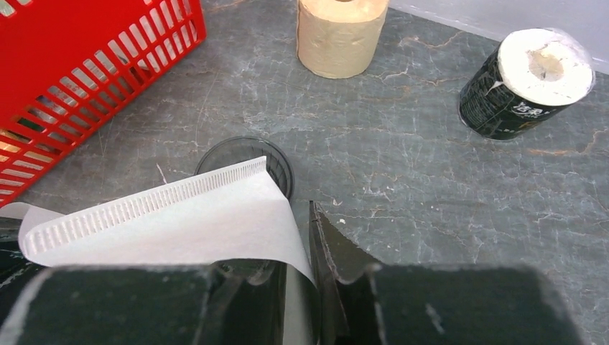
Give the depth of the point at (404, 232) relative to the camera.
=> Approximately 38.7 centimeters.
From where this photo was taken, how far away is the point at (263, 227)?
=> Approximately 11.4 centimeters.
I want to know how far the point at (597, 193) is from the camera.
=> Approximately 40.4 centimeters.
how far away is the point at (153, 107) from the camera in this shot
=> Approximately 43.6 centimeters.
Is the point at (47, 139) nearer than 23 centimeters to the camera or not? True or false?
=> False.
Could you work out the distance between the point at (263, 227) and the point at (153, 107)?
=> Approximately 39.4 centimeters.
